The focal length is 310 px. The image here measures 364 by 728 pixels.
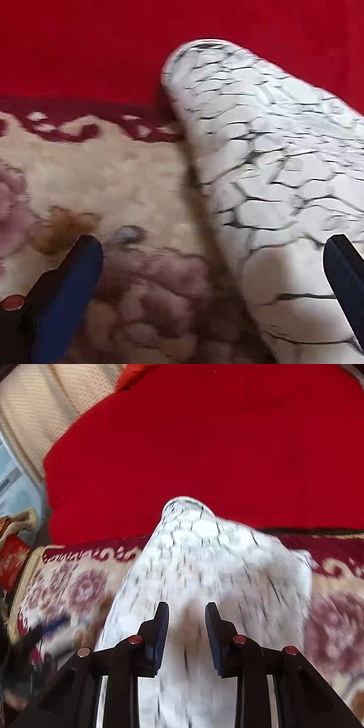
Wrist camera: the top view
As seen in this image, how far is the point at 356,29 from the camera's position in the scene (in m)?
0.449

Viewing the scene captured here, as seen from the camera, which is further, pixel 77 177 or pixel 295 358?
pixel 77 177

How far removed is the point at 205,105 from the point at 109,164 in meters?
0.101

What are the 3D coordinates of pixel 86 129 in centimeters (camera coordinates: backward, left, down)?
(-30.5, 9.9, -5.1)

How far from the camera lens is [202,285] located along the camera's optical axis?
0.209 m

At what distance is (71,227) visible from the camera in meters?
0.228

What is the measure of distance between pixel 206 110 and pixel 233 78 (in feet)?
0.140

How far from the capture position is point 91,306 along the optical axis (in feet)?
0.615

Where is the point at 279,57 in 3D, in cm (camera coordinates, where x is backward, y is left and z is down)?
(-42.3, -14.4, -18.6)

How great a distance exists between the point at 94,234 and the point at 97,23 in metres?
0.280

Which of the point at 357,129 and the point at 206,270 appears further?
the point at 357,129

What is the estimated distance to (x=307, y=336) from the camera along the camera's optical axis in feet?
0.438

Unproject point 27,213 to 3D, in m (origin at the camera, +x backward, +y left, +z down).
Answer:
(-0.228, 0.125, 0.028)

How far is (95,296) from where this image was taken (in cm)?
19.3

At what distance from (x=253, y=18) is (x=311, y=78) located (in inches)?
5.28

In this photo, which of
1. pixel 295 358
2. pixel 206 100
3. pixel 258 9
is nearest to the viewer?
pixel 295 358

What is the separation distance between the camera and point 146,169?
0.279 meters

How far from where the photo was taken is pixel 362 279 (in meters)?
0.080

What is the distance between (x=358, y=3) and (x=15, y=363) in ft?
2.121

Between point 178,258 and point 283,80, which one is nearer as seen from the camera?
point 178,258

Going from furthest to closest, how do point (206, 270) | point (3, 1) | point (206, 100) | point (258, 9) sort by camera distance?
point (258, 9)
point (3, 1)
point (206, 100)
point (206, 270)

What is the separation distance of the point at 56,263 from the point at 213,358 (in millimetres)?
124

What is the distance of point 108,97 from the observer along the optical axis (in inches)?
14.86
